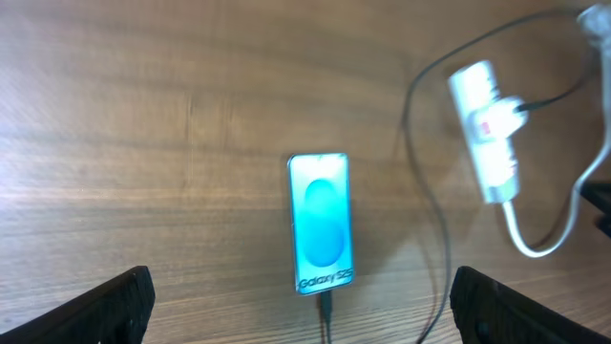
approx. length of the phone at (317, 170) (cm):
14.6
